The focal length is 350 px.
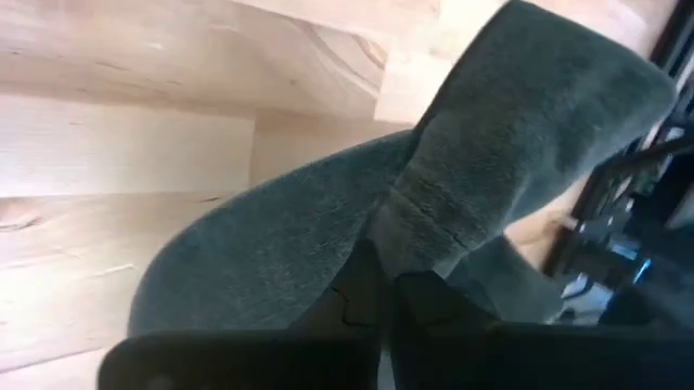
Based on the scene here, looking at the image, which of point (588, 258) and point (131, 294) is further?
point (588, 258)

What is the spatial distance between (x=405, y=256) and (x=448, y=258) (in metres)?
0.014

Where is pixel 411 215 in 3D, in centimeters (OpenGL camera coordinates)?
(1.9, -0.5, -10.2)

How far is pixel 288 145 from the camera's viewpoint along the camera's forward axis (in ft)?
0.669

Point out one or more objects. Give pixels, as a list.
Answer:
- hat (272, 249)

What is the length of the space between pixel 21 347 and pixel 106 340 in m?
0.034

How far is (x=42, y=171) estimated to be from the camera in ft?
0.475

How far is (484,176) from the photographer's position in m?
0.101

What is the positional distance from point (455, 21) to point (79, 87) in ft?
0.713

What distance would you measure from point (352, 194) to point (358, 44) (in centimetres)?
11.6

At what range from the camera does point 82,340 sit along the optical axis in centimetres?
18.3

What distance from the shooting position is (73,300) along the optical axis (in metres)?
0.172

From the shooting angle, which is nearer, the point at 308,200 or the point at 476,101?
the point at 476,101

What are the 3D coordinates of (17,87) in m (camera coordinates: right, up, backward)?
(-0.123, 0.041, -0.130)

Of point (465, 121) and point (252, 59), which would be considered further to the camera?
point (252, 59)

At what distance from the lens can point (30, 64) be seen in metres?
0.130

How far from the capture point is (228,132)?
0.593ft

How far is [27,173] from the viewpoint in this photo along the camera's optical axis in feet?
0.467
